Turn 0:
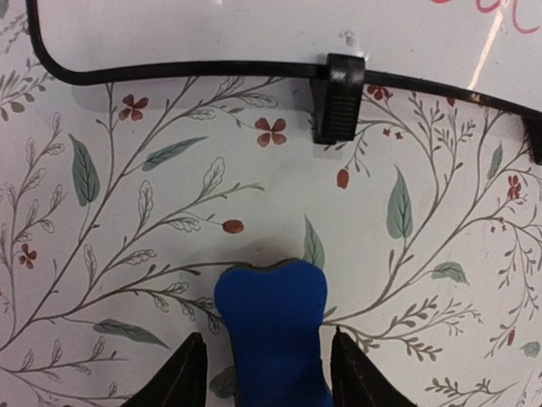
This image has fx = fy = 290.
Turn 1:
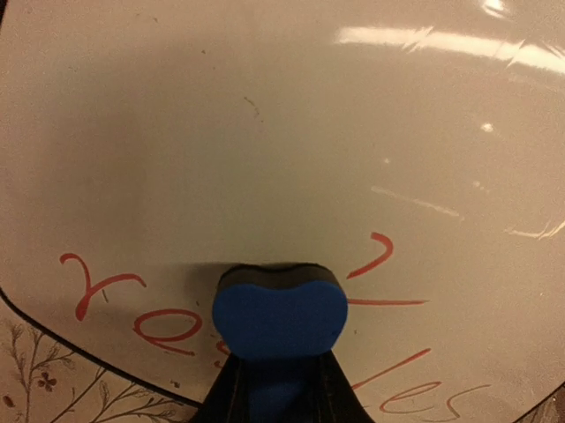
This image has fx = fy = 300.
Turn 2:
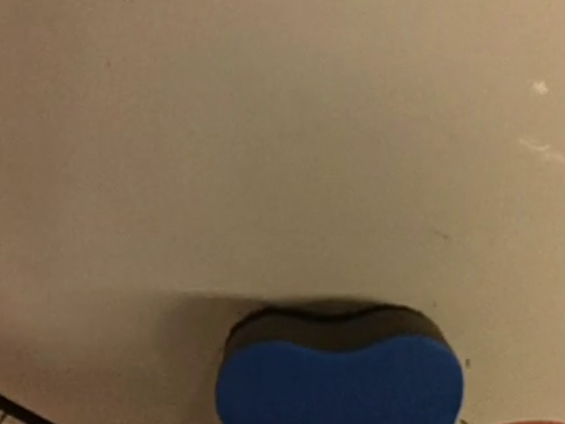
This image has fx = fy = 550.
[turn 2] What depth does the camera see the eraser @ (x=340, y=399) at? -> 7.8cm
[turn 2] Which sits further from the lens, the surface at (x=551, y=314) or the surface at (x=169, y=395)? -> the surface at (x=169, y=395)
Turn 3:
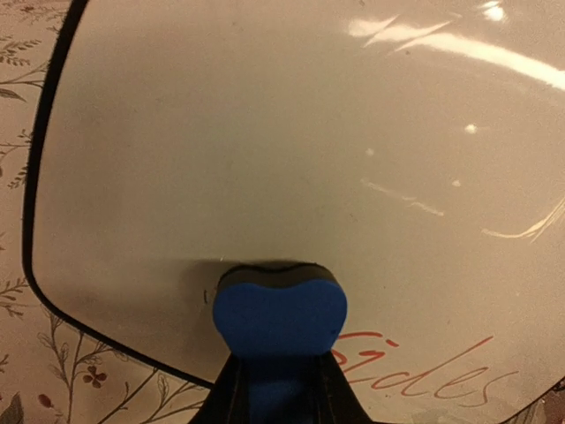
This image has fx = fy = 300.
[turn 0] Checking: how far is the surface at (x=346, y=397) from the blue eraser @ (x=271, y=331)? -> 3.4cm
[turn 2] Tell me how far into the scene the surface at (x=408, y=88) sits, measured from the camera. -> 7.8cm
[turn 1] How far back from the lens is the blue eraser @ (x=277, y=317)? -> 7.9cm
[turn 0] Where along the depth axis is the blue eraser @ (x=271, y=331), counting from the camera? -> 9.1cm
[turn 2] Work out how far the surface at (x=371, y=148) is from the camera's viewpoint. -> 8.3cm
